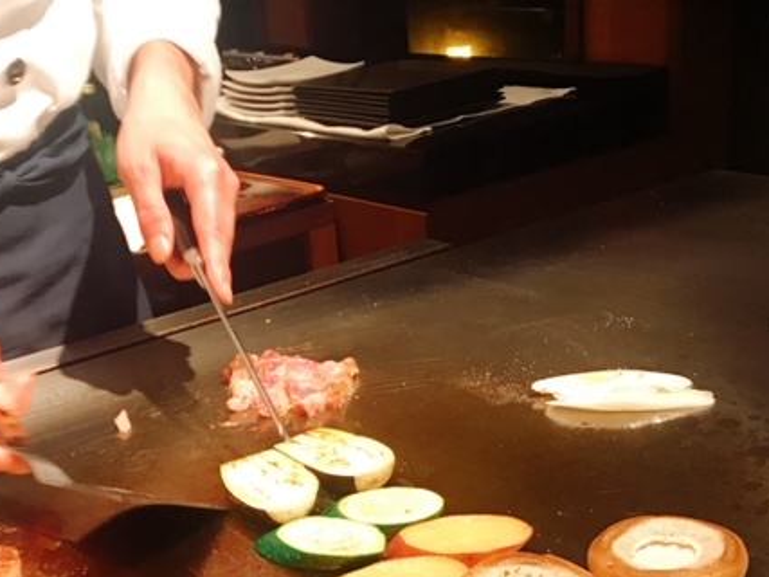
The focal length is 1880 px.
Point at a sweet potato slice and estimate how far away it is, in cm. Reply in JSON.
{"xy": [461, 538], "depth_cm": 108.8}
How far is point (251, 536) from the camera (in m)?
1.143
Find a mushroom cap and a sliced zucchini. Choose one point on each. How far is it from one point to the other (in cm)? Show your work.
Mushroom cap: at (669, 561), depth ≈ 103.0 cm
Sliced zucchini: at (323, 543), depth ≈ 110.2 cm
Offset across the image ≈ 18.8 cm
Depth offset = 110.2 - 103.0 = 7.2 cm
Straight-line distance = √(offset across the image² + depth offset²) = √(18.8² + 7.2²) = 20.1 cm
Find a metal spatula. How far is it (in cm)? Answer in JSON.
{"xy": [63, 478], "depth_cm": 113.7}
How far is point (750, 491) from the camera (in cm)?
110.5
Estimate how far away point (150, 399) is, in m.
1.334
